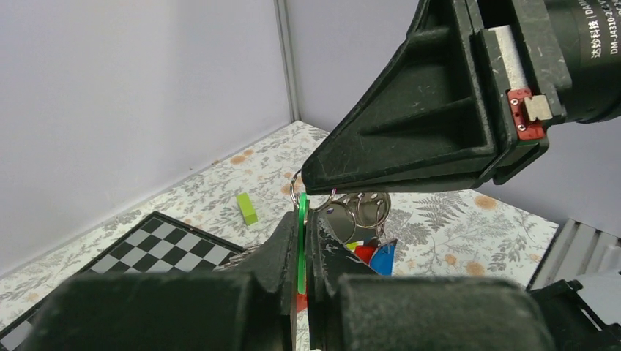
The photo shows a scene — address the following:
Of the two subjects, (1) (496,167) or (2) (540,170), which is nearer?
(1) (496,167)

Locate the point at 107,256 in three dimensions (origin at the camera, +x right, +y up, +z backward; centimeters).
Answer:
(-38.2, -14.5, -58.3)

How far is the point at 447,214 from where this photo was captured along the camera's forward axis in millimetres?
611

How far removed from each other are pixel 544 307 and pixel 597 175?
0.337 m

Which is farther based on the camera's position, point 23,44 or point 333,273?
point 23,44

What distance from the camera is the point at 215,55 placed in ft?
2.457

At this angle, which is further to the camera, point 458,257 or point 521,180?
point 521,180

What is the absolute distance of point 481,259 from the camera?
0.523m

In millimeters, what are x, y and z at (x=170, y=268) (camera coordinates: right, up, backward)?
(-247, -156, -547)

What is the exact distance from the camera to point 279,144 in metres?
0.881

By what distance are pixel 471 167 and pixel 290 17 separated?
82.3 cm

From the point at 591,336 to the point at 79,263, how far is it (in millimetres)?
770

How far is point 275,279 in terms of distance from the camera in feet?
0.235

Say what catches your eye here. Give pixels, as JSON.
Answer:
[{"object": "flat green key", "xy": [302, 242]}, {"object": "keyring", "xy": [358, 209]}, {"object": "blue key", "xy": [383, 257]}]

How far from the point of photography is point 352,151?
0.139m

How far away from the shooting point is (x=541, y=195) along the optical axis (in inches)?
23.13

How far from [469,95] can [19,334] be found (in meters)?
0.671

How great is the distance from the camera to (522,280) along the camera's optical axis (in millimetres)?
485
